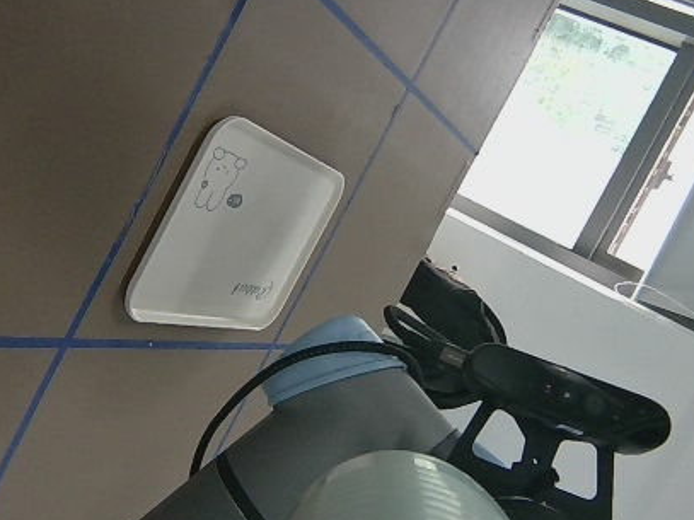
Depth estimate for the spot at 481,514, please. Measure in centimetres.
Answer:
approx. 27.0 cm
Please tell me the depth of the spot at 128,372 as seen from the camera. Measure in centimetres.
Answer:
approx. 82.0 cm
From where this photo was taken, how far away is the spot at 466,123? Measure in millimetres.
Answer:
approx. 1269 mm
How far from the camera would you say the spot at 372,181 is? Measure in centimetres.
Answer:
approx. 108.3 cm
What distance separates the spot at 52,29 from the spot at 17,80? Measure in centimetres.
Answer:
approx. 4.2 cm
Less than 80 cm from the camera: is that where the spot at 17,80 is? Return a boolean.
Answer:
true
